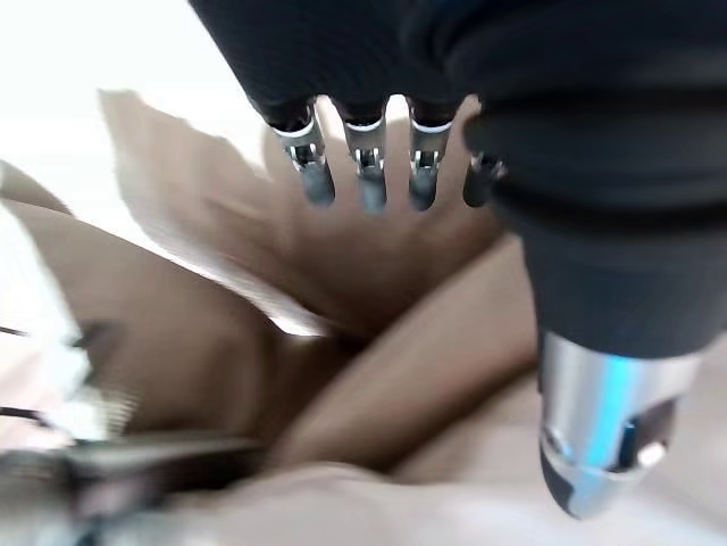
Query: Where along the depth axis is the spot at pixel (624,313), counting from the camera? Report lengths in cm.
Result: Somewhere near 5.9 cm.
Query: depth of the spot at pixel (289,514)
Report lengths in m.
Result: Close to 0.167 m.
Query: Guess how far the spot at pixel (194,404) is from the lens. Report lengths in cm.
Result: Roughly 16.8 cm.
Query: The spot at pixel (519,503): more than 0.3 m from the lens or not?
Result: No.
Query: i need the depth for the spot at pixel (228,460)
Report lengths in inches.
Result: Approximately 5.8 in.
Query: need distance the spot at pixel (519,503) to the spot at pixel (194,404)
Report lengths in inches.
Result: That's roughly 6.3 in.
